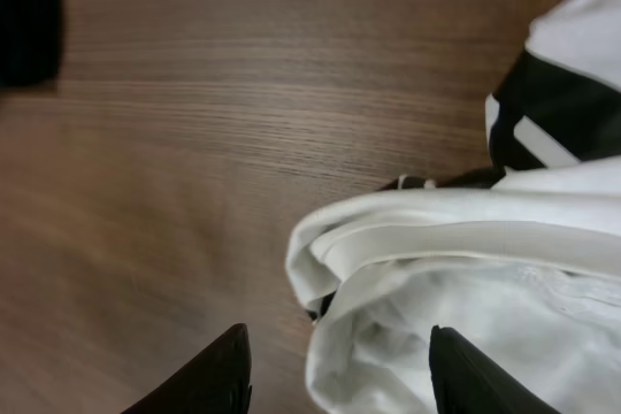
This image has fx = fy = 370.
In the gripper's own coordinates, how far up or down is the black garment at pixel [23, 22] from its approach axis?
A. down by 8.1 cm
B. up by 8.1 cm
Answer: B
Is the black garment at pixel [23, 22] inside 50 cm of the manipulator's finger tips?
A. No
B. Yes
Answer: B
